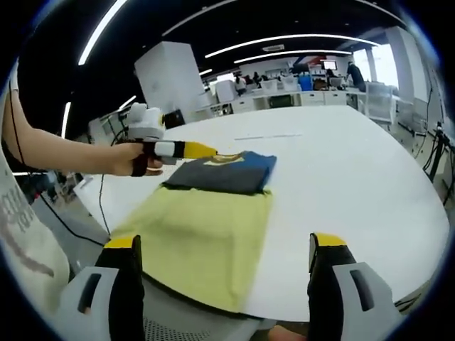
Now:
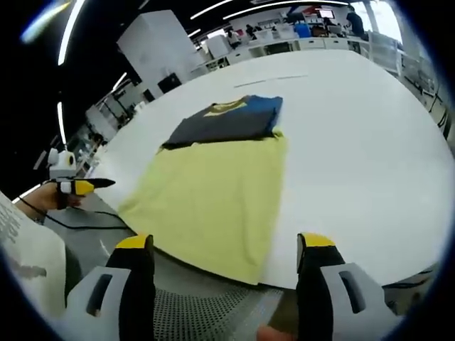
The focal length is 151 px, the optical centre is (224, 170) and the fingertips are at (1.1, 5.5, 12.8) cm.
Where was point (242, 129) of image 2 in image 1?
[237, 184]
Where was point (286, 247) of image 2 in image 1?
[266, 286]
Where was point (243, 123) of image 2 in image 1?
[238, 178]
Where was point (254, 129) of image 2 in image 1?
[247, 185]
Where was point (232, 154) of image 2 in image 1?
[226, 205]
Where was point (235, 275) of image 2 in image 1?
[218, 304]
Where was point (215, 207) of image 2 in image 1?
[205, 248]
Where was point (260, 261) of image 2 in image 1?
[242, 296]
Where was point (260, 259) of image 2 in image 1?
[242, 294]
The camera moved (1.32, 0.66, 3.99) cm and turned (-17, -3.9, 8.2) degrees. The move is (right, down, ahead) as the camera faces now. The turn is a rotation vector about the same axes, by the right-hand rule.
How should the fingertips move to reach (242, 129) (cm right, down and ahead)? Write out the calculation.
Same point in image 1: (237, 184)
Lens distortion: small
With the camera's turn undone = (237, 184) rotated by (17, 3.9, -8.2) degrees = (246, 136)
Disparity in y = 136 - 129 = 7 px, too small to triangulate
Depth by eye ~ 30.4 cm
Right of the camera ~ 3.8 cm
Down from the camera ~ -8.6 cm
From the fingertips = (right, down, depth) - fingertips = (3.8, -8.6, 30.4) - (1.1, 5.5, 12.8) = (2.7, -14.1, 17.6) cm
Between the fingers? no
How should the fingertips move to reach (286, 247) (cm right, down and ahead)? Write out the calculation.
Same point in image 1: (266, 286)
Lens distortion: too large to triangulate
Depth by eye ~ 14.1 cm
Right of the camera ~ 6.9 cm
Down from the camera ~ 8.5 cm
From the fingertips = (right, down, depth) - fingertips = (6.9, 8.5, 14.1) - (1.1, 5.5, 12.8) = (5.8, 3.0, 1.3) cm
Between the fingers? no
